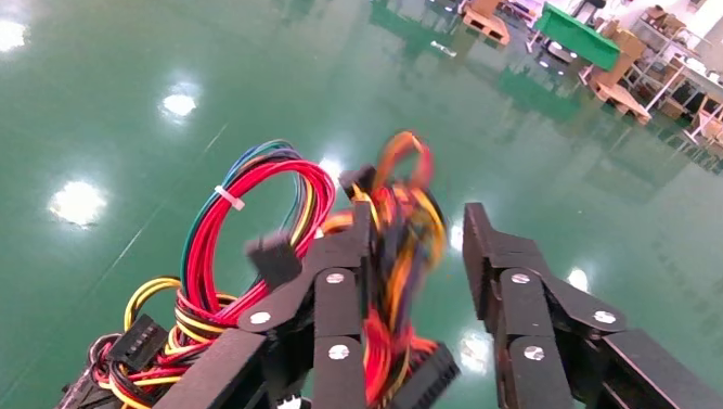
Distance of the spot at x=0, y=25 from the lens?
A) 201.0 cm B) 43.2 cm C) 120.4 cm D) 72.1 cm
A)
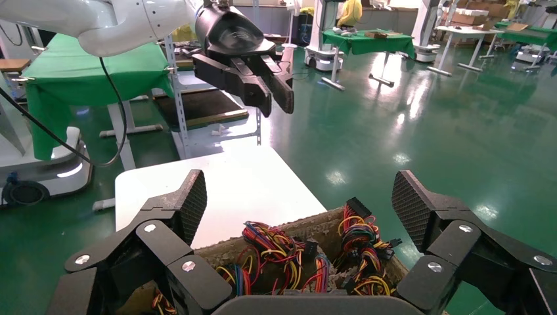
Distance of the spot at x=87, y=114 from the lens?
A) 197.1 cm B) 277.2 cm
B)
